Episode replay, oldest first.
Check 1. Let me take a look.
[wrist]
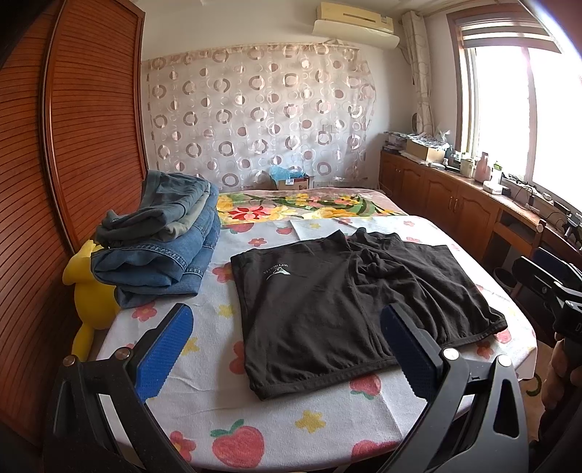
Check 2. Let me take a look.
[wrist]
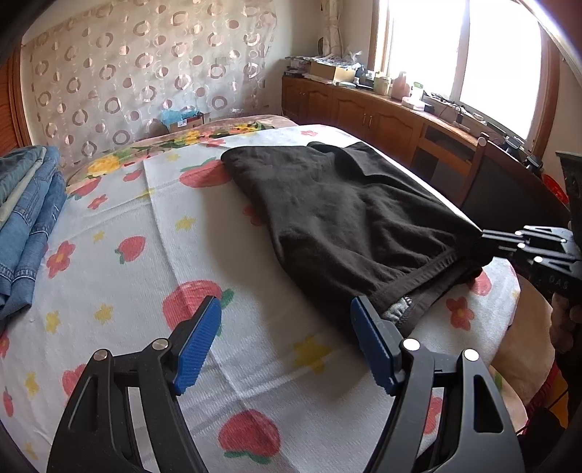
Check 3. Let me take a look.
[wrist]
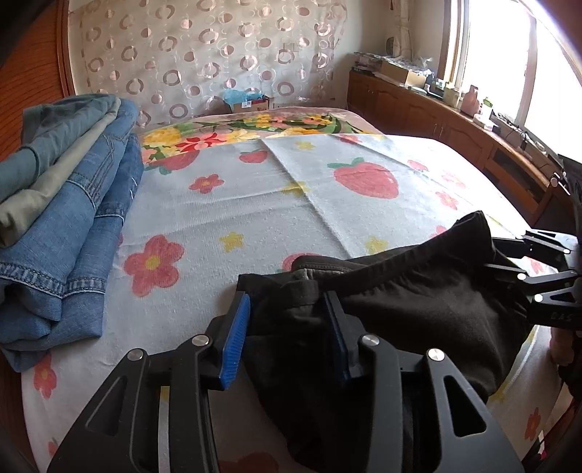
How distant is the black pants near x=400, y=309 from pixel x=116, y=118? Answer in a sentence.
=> That's roughly 0.3 m.
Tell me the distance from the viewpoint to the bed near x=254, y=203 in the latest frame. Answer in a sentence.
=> The bed near x=254, y=203 in the latest frame sits about 0.2 m away.
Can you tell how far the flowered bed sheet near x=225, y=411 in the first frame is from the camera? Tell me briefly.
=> Depth: 0.2 m.
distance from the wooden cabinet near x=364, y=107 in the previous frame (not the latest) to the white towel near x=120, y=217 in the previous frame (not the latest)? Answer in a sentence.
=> They're about 1.7 m apart.
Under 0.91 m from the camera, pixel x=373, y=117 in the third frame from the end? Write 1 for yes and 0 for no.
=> 0
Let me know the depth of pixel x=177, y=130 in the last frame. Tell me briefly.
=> 1.0 m, roughly.
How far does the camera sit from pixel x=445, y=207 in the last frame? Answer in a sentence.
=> I'd estimate 0.2 m.
